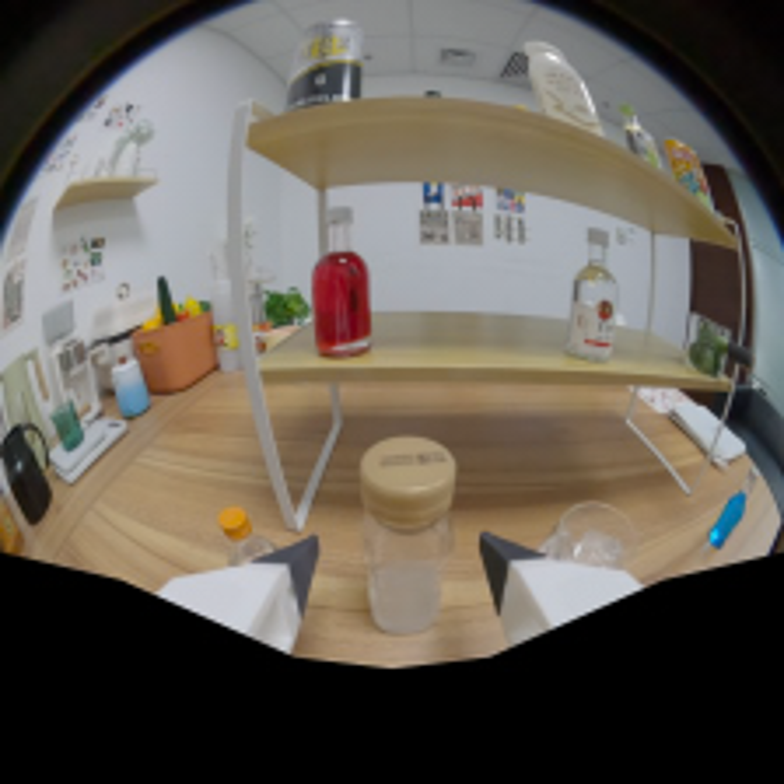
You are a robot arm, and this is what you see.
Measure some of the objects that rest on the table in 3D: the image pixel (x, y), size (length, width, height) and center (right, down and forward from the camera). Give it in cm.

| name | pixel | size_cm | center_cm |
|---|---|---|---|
| clear jar with tan lid | [407, 484] | [3.8, 3.8, 14.8] | [0.8, 9.7, 14.4] |

